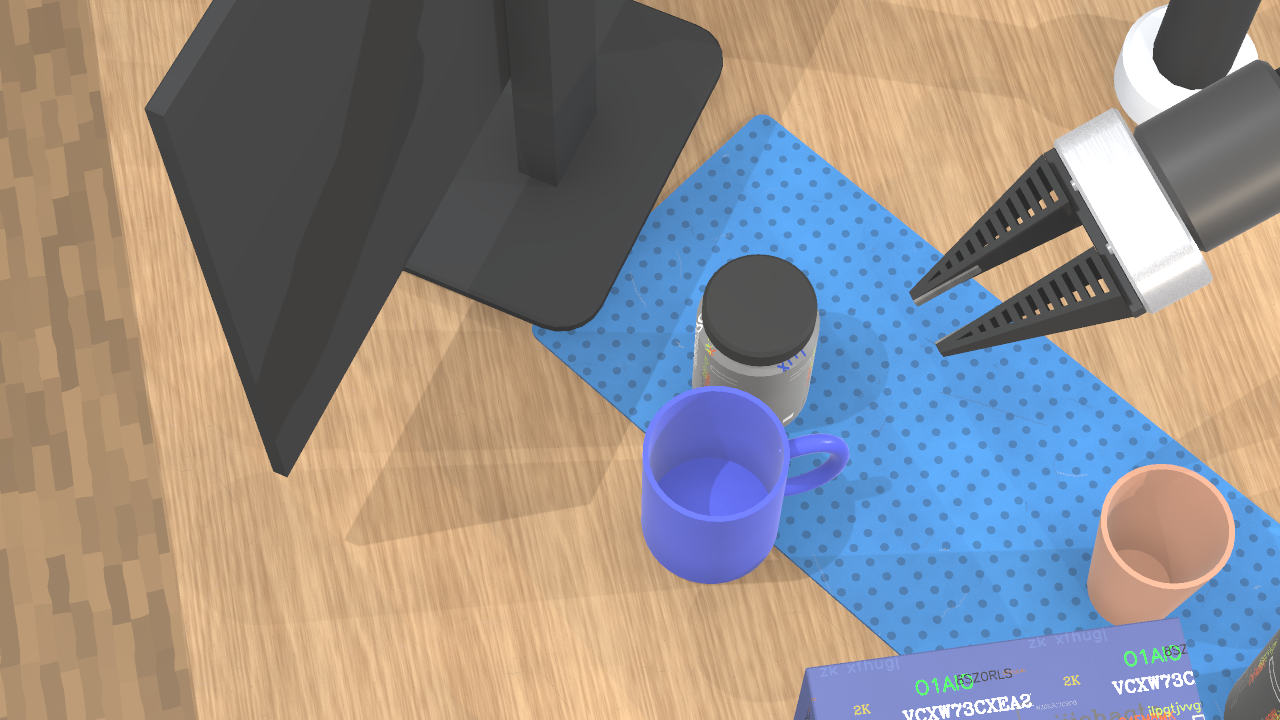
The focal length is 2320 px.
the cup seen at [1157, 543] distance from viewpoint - 1.3 m
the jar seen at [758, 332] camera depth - 1.2 m
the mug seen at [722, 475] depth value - 1.3 m
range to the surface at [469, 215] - 1.3 m
